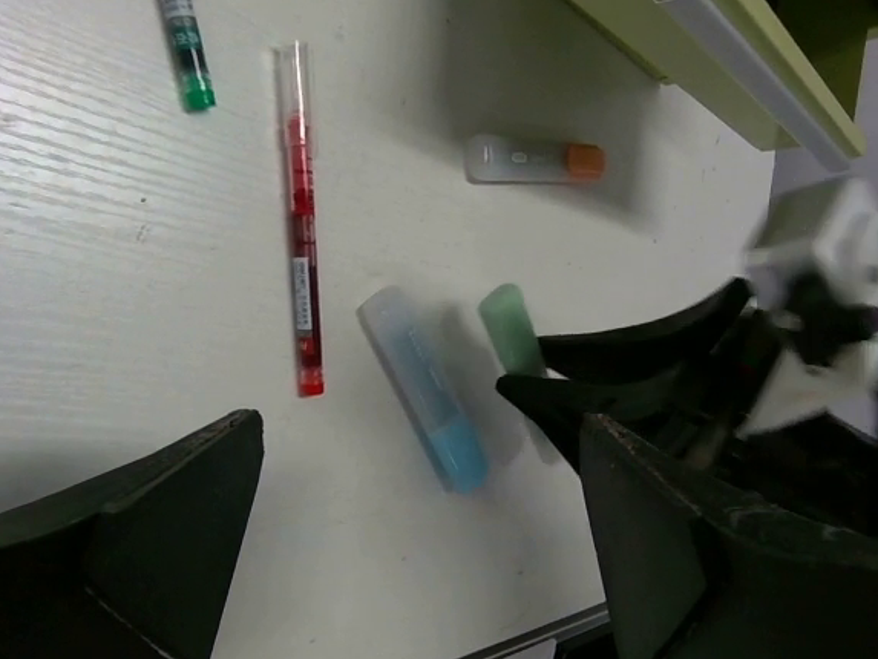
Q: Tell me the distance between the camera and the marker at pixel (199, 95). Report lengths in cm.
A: About 21.0 cm
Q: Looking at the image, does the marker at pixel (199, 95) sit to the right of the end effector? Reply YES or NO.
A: NO
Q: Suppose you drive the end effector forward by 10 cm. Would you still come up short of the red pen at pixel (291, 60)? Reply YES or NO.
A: YES
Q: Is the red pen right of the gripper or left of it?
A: Left
